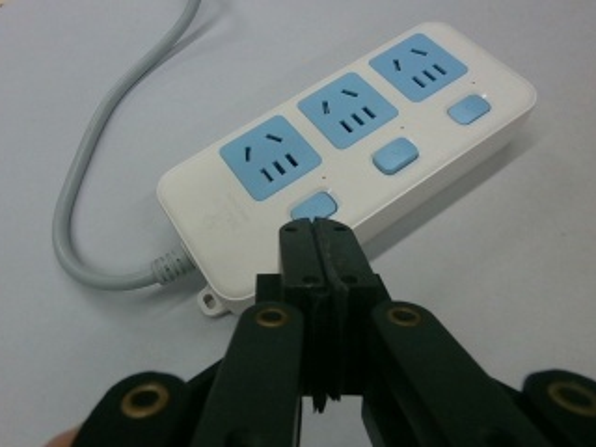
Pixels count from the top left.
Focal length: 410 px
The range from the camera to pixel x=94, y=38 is 26.4cm.
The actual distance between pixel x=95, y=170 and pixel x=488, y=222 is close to 20.2cm.
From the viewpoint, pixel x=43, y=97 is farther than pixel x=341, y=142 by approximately 6.5cm.
